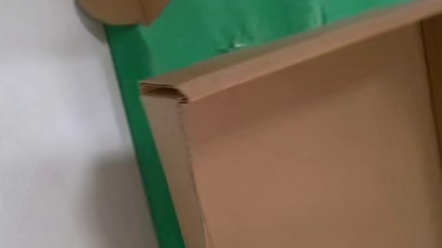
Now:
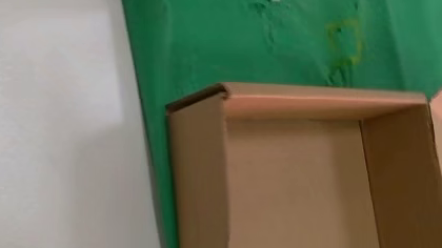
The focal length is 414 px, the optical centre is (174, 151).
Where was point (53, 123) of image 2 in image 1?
[55, 145]
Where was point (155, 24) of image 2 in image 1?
[137, 65]
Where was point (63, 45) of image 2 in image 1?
[62, 82]
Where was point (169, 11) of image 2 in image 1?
[149, 54]
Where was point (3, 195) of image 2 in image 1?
[15, 205]
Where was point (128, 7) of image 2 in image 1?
[115, 52]
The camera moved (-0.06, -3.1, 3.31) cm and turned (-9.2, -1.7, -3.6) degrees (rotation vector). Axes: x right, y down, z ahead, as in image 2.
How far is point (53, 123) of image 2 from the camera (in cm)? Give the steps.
Match in image 1: (55, 145)
Lens distortion: small
With the camera's turn undone = (55, 145) rotated by (9.2, 1.7, 3.6) degrees = (69, 71)
Parallax in y = 71 - 123 = -52 px
Pixels from centre = 71 - 151 = -80 px
Depth = (focal length × move down - pixels from centre × move ahead) / parallax = (414 × (-3.1) - (-80) × 3.31) / (-52) = (-1283.4 - (-264.8)) / (-52) = -1018.6 / (-52) = 19.6 cm
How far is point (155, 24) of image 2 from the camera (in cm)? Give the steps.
Match in image 1: (137, 65)
Lens distortion: small
With the camera's turn undone = (137, 65) rotated by (9.2, 1.7, 3.6) degrees = (156, -9)
Parallax in y = -9 - 24 = -33 px
Pixels from centre = -9 - 151 = -160 px
Depth = (focal length × move down - pixels from centre × move ahead) / parallax = (414 × (-3.1) - (-160) × 3.31) / (-33) = (-1283.4 - (-529.6)) / (-33) = -753.8 / (-33) = 22.8 cm
